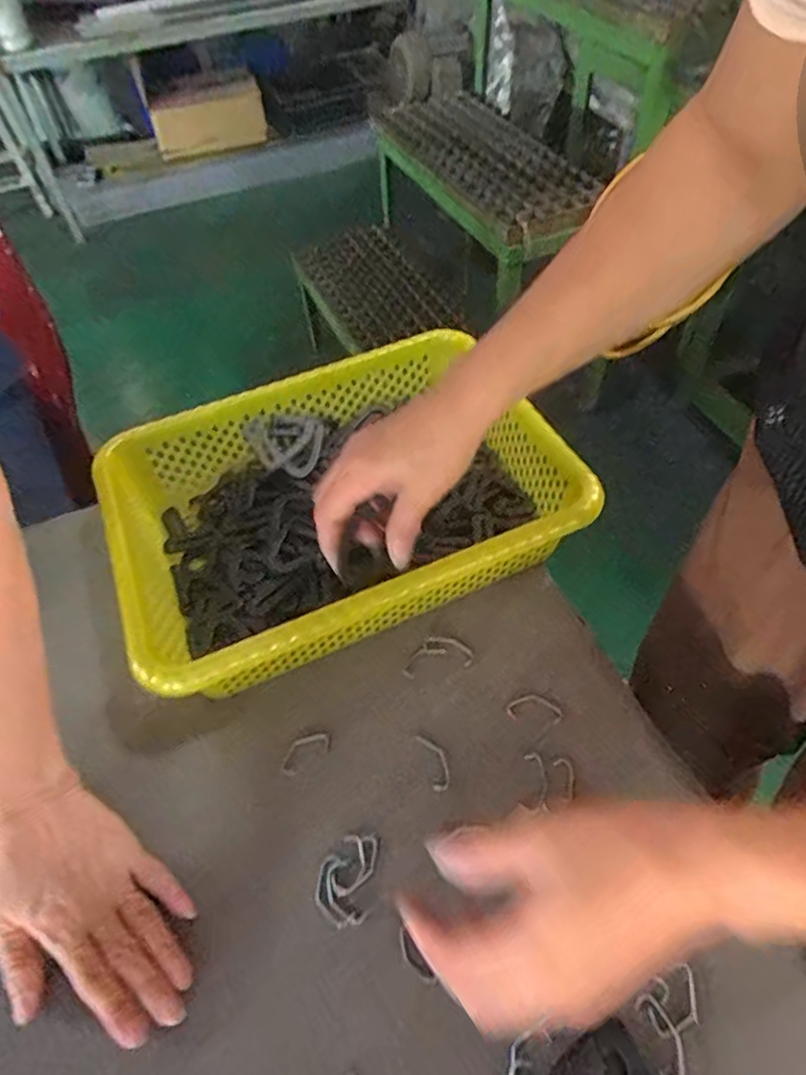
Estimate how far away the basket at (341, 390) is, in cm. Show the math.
Opposite edges: (123, 636), (597, 476)
Real size ≈ 42.4 cm
Size in pixels = √((597 − 123)² + (636 − 476)²) = 500 px
Focal length ≈ 610 px
Depth = focal length × real size / size in pixels = 610 × 42.4 / 500 = 51.7 cm
